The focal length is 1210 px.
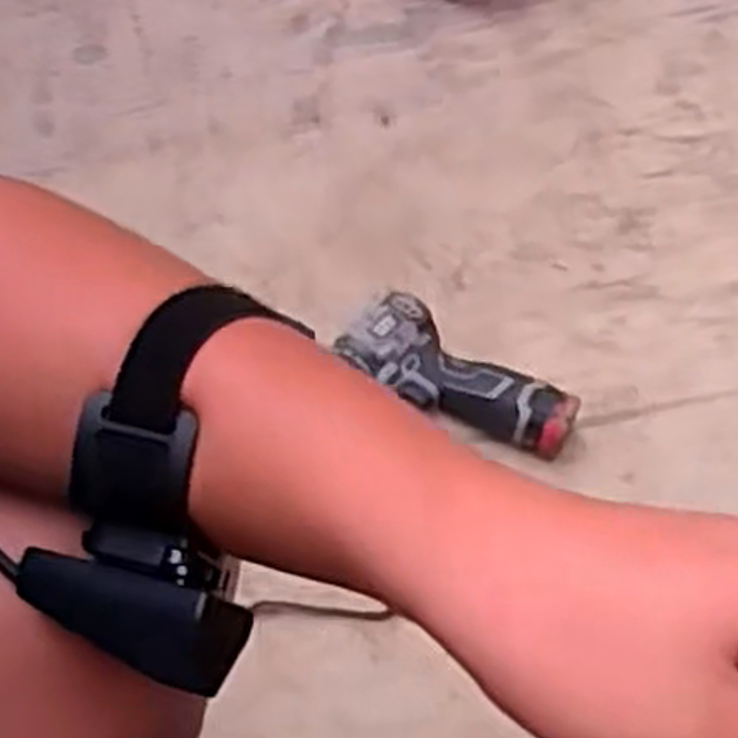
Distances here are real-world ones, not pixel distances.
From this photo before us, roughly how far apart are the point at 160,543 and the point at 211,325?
67 mm

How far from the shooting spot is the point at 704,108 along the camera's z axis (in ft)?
4.446

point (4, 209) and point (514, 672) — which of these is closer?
point (514, 672)

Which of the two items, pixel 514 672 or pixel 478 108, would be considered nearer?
pixel 514 672

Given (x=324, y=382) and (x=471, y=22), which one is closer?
(x=324, y=382)

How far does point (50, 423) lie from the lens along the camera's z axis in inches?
14.77

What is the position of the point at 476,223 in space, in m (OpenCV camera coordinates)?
(0.113, -0.154, 1.295)

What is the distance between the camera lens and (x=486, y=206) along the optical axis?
1.299 metres

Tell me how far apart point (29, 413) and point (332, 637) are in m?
0.602

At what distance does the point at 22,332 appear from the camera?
0.369 meters

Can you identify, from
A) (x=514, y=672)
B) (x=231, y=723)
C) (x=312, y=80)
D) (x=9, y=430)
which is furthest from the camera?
(x=312, y=80)

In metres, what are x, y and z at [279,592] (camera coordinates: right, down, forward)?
(-0.072, 0.180, 0.965)

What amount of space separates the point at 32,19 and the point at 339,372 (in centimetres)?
119.1

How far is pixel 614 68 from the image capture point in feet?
4.651

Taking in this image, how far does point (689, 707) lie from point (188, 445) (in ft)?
0.499

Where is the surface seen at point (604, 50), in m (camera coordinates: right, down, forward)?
(0.274, -0.371, 1.447)

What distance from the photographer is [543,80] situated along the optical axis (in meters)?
1.393

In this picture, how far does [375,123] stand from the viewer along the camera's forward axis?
132.8cm

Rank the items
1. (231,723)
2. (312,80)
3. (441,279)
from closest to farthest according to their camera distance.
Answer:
(231,723)
(441,279)
(312,80)

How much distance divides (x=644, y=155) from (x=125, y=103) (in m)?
0.573

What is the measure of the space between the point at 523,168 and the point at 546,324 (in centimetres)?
21.7

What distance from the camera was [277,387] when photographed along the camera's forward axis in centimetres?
34.0

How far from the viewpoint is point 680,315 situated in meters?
1.197
